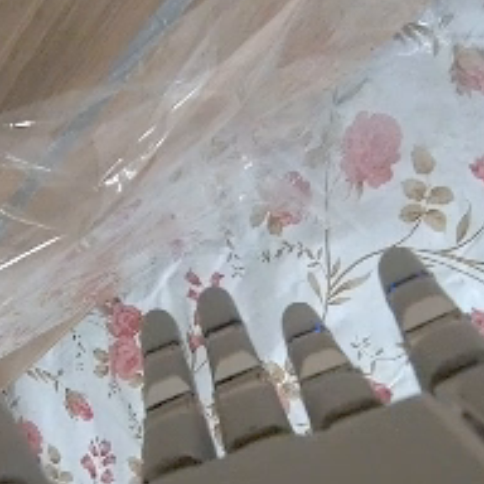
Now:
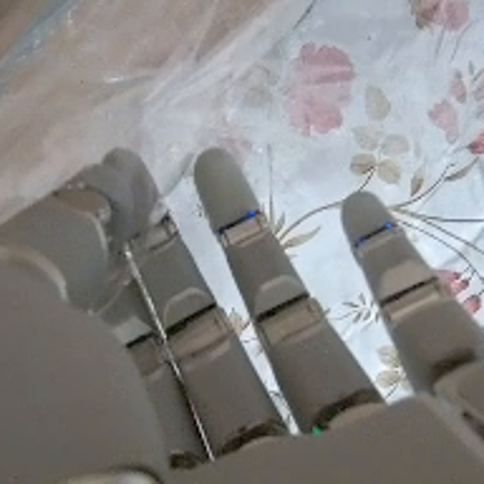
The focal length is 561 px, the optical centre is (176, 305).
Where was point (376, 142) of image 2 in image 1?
[423, 193]
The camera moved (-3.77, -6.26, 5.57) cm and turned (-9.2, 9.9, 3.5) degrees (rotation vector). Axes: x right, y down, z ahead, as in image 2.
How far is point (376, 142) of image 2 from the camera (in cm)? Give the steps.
Same point in image 1: (423, 193)
Lens distortion: small, but non-square pixels can throw off triangulation
Estimated depth ≈ 45.5 cm
